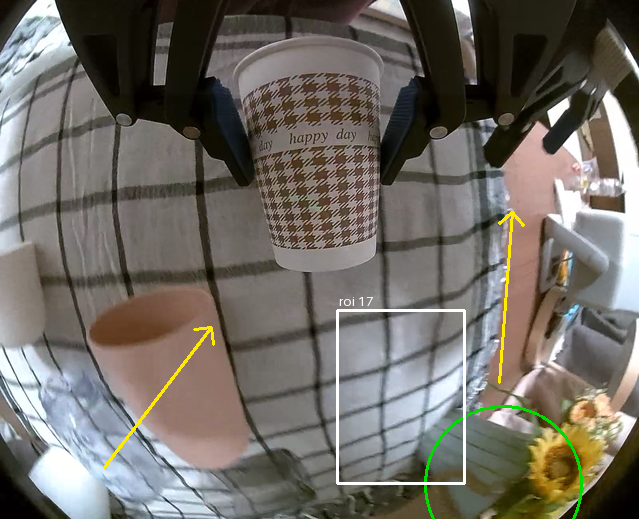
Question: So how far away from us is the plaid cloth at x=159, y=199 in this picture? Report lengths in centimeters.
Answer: 12.5 cm

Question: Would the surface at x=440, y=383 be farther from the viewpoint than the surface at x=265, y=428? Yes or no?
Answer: yes

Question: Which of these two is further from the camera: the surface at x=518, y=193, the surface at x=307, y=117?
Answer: the surface at x=518, y=193

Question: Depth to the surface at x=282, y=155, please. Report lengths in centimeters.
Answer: 8.7 cm

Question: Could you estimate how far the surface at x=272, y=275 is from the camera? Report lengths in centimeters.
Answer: 15.4 cm

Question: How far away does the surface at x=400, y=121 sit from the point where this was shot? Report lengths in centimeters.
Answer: 7.7 cm

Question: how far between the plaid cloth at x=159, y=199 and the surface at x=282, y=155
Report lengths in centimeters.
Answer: 9.1 cm

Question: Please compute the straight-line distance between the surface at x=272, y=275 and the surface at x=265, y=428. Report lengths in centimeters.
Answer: 14.1 cm

